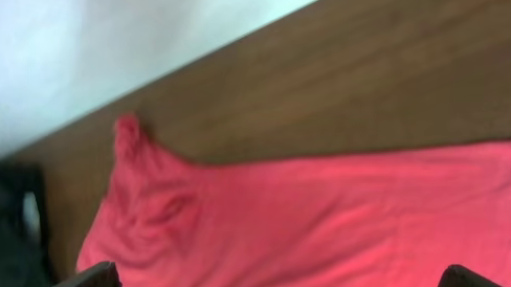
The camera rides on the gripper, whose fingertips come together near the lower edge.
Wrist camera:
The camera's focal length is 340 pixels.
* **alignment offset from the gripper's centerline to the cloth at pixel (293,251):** right 17 millimetres and down 235 millimetres
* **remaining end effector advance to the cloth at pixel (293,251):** 289 millimetres
